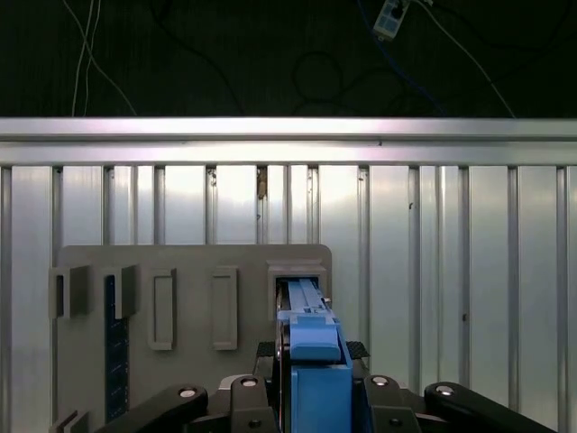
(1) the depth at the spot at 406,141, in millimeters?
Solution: 282
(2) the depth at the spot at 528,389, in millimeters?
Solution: 279
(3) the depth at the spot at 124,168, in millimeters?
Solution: 278
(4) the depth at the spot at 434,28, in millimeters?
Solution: 1107
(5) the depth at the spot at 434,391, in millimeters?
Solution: 111
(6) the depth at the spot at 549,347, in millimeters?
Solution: 280
